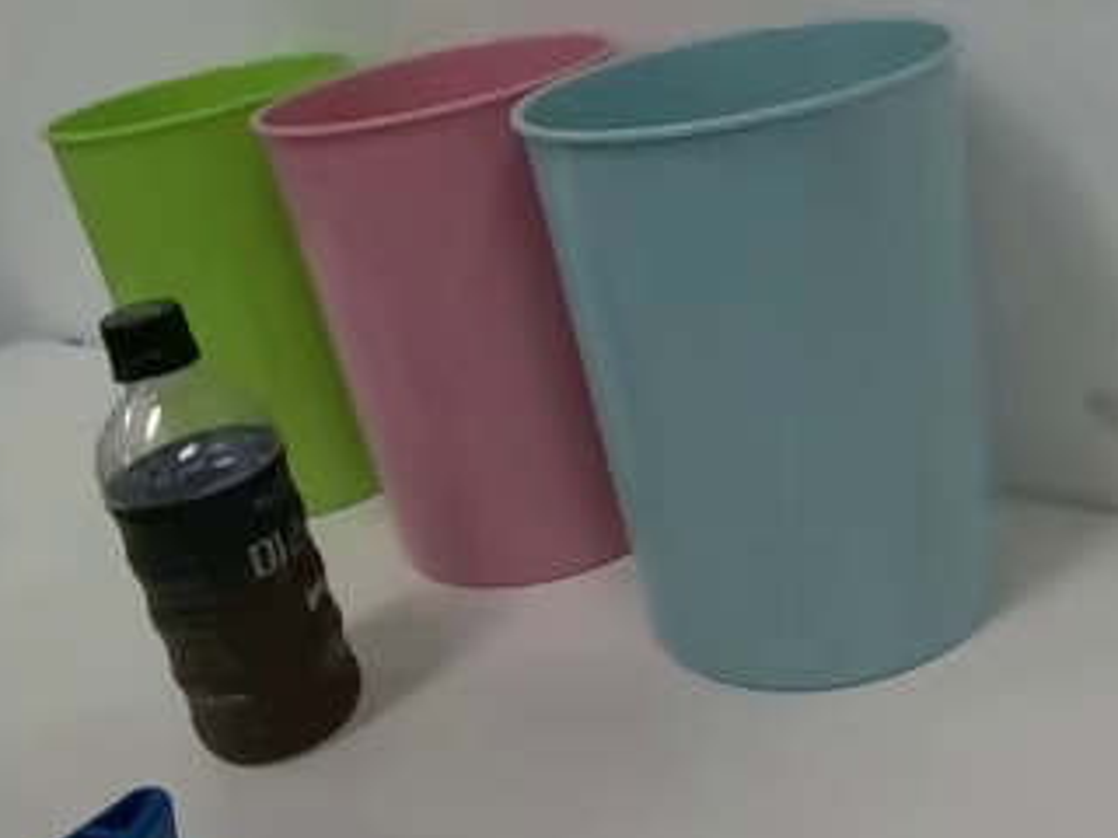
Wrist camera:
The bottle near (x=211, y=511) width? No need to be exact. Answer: about 65 mm
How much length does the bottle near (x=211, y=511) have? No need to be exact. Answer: about 184 mm
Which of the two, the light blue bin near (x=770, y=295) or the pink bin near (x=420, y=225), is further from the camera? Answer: the pink bin
